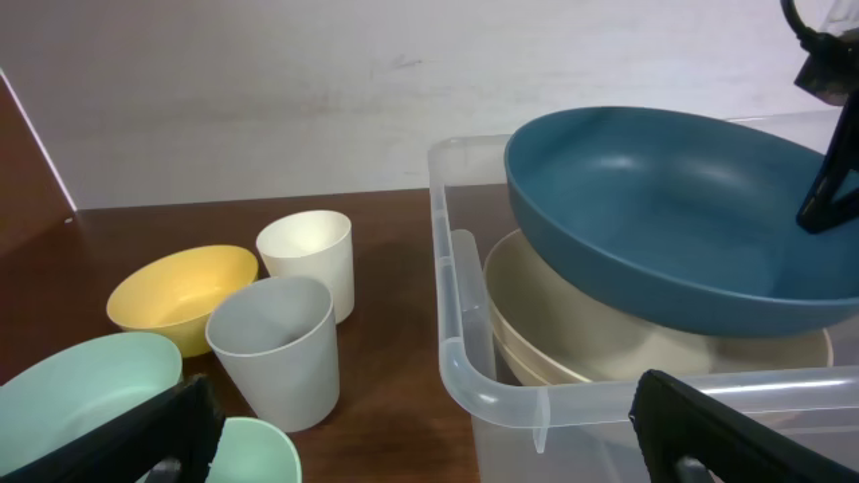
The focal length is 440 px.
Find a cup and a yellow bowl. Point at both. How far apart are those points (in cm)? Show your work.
Cup: pixel (270, 329), depth ≈ 29.9 cm
Yellow bowl: pixel (163, 302), depth ≈ 39.7 cm
Difference across the image ≈ 13.6 cm
Depth difference = 39.7 - 29.9 = 9.8 cm
Distance = √(difference across the image² + depth difference²) = √(13.6² + 9.8²) = 16.8 cm
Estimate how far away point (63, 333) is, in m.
0.405
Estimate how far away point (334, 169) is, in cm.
62.5
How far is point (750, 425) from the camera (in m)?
0.067
